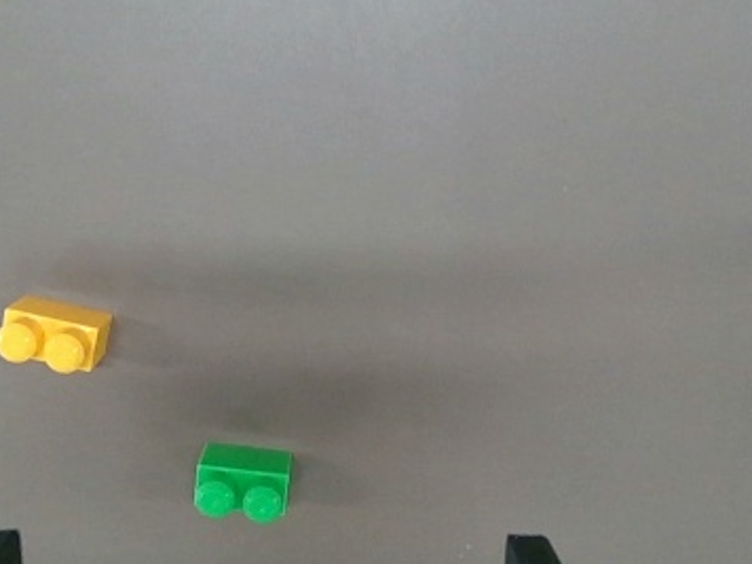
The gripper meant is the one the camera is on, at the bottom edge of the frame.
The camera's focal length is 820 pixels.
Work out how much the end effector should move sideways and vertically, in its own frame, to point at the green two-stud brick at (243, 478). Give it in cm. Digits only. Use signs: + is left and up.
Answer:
+4.1, -12.9
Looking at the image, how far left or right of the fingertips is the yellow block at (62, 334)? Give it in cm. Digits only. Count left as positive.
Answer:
+15.4
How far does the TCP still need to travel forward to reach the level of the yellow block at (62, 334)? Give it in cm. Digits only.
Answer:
35.6
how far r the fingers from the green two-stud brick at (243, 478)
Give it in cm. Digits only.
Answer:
39.9
